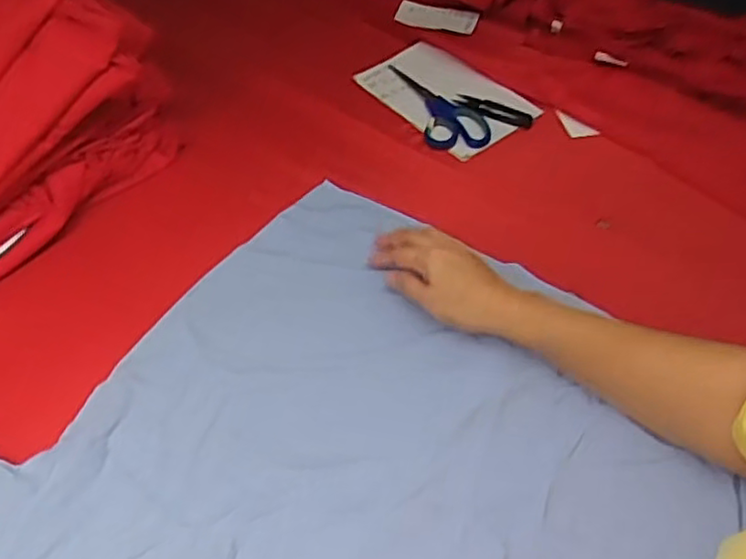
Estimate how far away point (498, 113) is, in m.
0.762
